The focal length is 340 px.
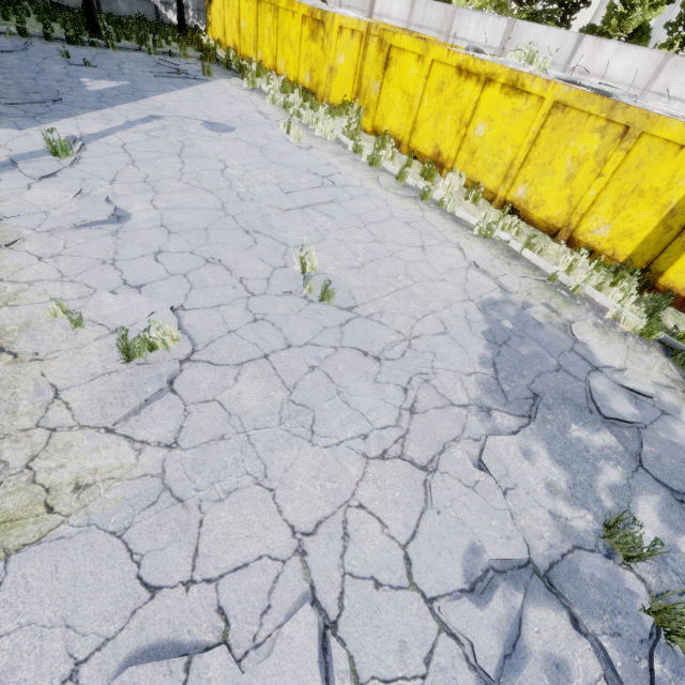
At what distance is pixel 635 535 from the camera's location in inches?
120

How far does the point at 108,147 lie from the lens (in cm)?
697

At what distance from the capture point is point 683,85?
10.4 meters

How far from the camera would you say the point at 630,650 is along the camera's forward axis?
2506mm

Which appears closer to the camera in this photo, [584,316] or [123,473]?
[123,473]

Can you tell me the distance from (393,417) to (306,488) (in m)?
1.18

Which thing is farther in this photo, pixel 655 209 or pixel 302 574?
pixel 655 209

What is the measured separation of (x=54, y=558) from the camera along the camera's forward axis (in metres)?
2.30

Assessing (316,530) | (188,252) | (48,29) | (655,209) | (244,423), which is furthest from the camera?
(48,29)

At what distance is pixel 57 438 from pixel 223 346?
5.36 feet

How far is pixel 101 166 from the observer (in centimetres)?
633

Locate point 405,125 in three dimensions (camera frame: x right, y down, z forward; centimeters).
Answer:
(188, -650, 1027)

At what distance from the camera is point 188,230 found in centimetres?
539

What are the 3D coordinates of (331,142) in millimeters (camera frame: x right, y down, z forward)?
(-330, -5869, 10070)

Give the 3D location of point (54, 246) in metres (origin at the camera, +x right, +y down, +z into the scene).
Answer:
(-3.80, -1.26, 4.52)

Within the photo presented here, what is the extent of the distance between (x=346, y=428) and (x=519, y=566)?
1837mm

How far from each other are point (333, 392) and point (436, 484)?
1.35 meters

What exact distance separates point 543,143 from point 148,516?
31.4 ft

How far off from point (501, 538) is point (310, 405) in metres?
2.07

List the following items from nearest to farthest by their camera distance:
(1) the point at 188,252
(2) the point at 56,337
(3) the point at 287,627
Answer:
1. (3) the point at 287,627
2. (2) the point at 56,337
3. (1) the point at 188,252

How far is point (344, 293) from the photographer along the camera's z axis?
197 inches

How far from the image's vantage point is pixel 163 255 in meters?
4.83

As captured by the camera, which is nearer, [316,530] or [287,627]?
[287,627]
